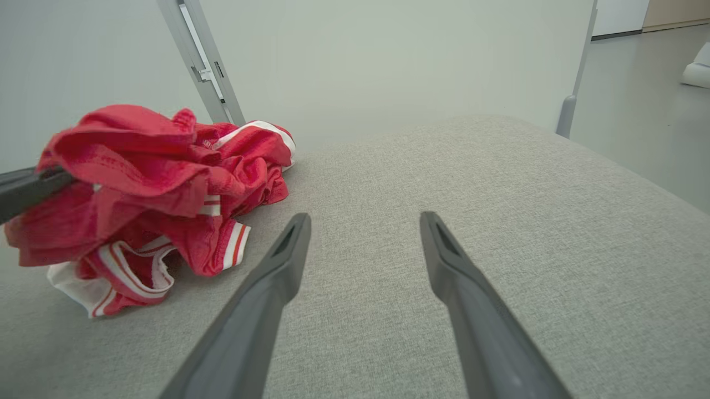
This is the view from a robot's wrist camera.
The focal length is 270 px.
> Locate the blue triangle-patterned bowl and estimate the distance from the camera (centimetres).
Not visible.
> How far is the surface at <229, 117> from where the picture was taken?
Roughly 70.3 cm.
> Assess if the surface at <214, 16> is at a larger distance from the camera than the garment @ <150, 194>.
Yes.
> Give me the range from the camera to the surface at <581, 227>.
Roughly 22.8 cm.
